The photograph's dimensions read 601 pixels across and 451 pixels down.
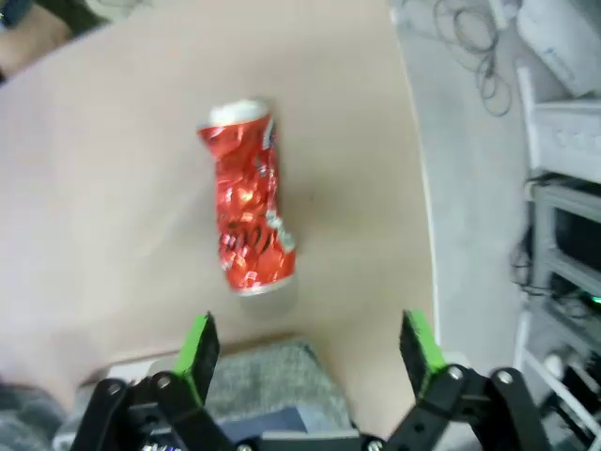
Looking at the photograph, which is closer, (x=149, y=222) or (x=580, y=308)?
(x=149, y=222)

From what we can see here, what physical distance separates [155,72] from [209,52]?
4.5cm

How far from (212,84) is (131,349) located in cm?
25.3

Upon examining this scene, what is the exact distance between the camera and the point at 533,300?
126.9 centimetres

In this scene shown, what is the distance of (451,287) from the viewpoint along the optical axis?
1285 millimetres

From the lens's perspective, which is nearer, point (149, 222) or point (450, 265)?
point (149, 222)

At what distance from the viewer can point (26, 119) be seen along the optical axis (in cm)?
22.1

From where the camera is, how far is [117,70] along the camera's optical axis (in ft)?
0.728

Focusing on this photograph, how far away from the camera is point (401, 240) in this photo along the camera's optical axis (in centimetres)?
28.2

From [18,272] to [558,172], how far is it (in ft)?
5.054

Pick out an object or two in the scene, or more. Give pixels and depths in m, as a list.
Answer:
- red can [249,224]: 0.230 m

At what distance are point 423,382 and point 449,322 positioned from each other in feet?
4.628

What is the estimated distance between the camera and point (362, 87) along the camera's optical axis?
244mm

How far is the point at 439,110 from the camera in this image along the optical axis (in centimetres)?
109.1

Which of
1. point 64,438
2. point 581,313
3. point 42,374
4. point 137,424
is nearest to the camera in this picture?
point 137,424

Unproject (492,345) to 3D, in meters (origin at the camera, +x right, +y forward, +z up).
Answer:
(0.928, 1.403, -0.548)

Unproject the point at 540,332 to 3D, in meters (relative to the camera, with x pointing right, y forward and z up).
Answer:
(1.260, 1.421, -0.526)

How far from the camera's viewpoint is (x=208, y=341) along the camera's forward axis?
128mm
